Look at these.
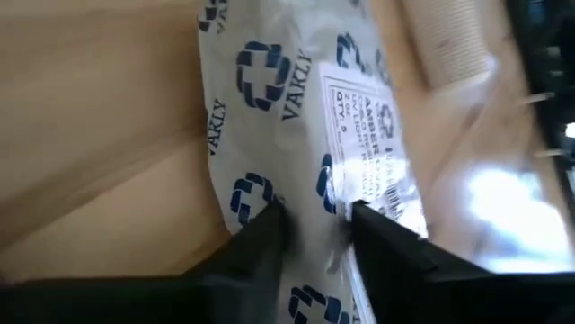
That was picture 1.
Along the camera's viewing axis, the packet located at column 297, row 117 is 93 mm out.
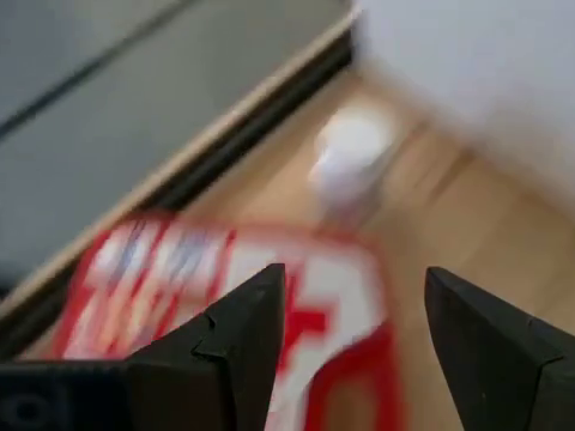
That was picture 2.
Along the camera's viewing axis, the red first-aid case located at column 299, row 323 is 188 mm out.
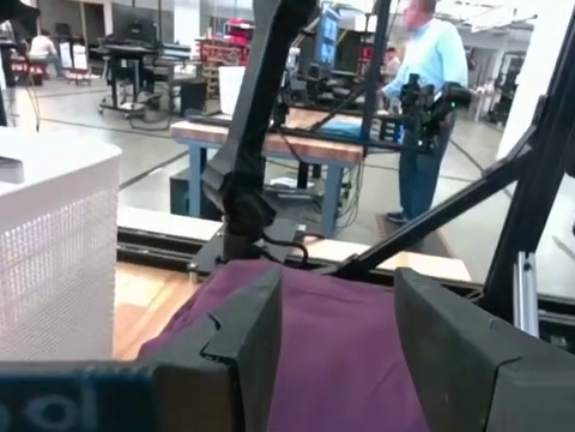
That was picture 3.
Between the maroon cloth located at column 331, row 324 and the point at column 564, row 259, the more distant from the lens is the point at column 564, row 259.
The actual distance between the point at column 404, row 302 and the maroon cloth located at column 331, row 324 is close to 308 mm.
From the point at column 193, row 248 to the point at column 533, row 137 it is 497 mm.
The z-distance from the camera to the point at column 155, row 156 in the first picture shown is 116 mm.
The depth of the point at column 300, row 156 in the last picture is 1608 mm.
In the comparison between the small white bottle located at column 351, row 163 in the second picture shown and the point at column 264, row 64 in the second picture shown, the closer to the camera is the small white bottle located at column 351, row 163 in the second picture shown.
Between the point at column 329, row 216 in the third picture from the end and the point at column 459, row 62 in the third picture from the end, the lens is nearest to the point at column 329, row 216 in the third picture from the end.
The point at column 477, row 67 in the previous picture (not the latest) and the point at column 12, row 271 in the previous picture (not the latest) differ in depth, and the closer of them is the point at column 477, row 67 in the previous picture (not the latest).
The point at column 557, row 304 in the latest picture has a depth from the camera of 544 mm.
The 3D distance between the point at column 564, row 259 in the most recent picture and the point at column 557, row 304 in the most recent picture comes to 3032 mm.
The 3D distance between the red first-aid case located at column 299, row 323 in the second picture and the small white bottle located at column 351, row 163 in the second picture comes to 93 mm.
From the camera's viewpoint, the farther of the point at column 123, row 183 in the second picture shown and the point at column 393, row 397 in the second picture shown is the point at column 123, row 183 in the second picture shown.
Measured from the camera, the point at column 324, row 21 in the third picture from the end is 103 mm away.
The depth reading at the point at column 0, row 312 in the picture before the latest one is 282 mm.
